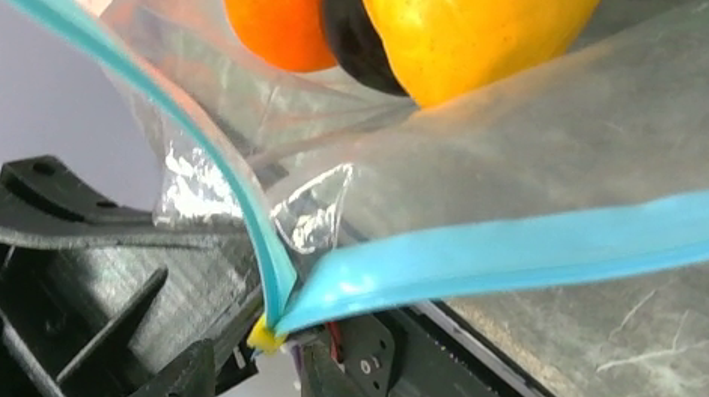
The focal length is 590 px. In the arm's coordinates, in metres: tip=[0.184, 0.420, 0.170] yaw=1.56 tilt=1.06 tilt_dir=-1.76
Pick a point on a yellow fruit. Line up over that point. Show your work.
Yellow fruit: pixel (470, 3)
Going straight down, the gripper lands at: (646, 192)
Error right in the picture ~ -0.025 m
Error up in the picture ~ 0.067 m
Picture right, in the arm's axes = (cos(yaw), sin(yaw)) = (cos(1.56), sin(1.56)) = (0.011, 1.000)
Picture up, in the arm's axes = (-sin(yaw), cos(yaw)) = (-1.000, 0.011)
Move = error right * picture right + error up * picture up = -0.025 * (0.011, 1.000) + 0.067 * (-1.000, 0.011) = (-0.067, -0.024) m
Target = tip + move = (0.184, 0.420) + (-0.067, -0.024) = (0.117, 0.396) m
Length of the move = sqrt((-0.067)**2 + (-0.024)**2) = 0.071 m
Lined up before moving (within 0.02 m)? 0.071 >= 0.02, so no
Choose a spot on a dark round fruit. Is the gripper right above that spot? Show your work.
Dark round fruit: pixel (352, 38)
Going straight down, the gripper lands at: (646, 192)
Error right in the picture ~ -0.089 m
Error up in the picture ~ 0.037 m
Picture right, in the arm's axes = (cos(yaw), sin(yaw)) = (cos(1.56), sin(1.56)) = (0.011, 1.000)
Picture up, in the arm's axes = (-sin(yaw), cos(yaw)) = (-1.000, 0.011)
Move = error right * picture right + error up * picture up = -0.089 * (0.011, 1.000) + 0.037 * (-1.000, 0.011) = (-0.038, -0.089) m
Target = tip + move = (0.184, 0.420) + (-0.038, -0.089) = (0.146, 0.331) m
Length of the move = sqrt((-0.038)**2 + (-0.089)**2) = 0.097 m
Lined up (within 0.02 m)? 0.097 >= 0.02, so no
